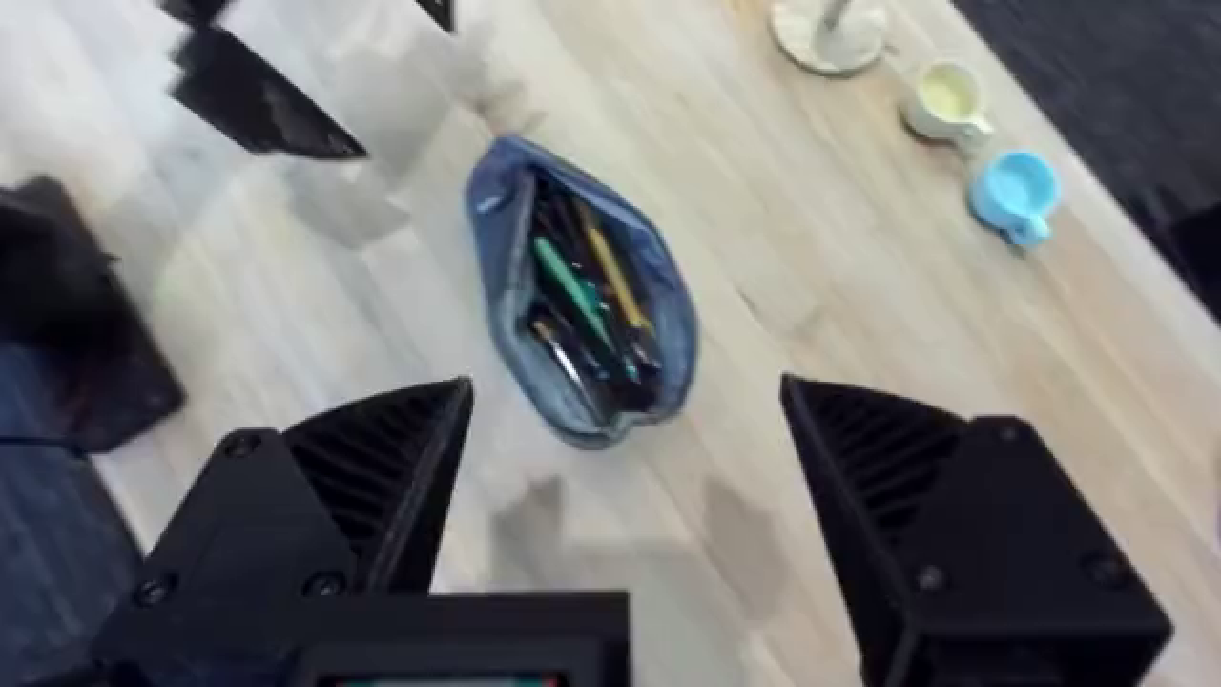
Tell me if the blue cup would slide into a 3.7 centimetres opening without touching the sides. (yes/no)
No.
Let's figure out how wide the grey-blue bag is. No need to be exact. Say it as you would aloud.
Twelve centimetres.
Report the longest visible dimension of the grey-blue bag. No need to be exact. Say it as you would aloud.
Twenty-two centimetres.
